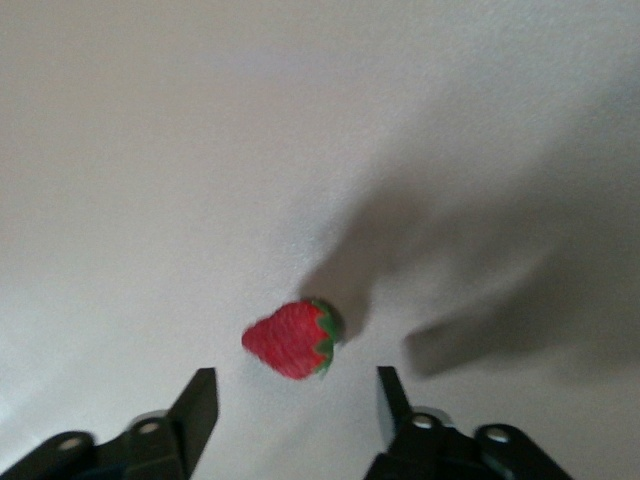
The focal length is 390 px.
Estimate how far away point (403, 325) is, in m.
0.153
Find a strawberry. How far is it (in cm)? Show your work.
Location: (294, 340)
Endpoints: (277, 310), (316, 372)
Apparent size = sqrt((316 - 277)**2 + (372 - 310)**2) = 73 px
Physical size ~ 3.0 cm
Depth = focal length * physical size / apparent size = 390 * 3.0 / 73 = 16.0 cm
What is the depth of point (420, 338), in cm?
15.1
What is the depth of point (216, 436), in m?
0.235
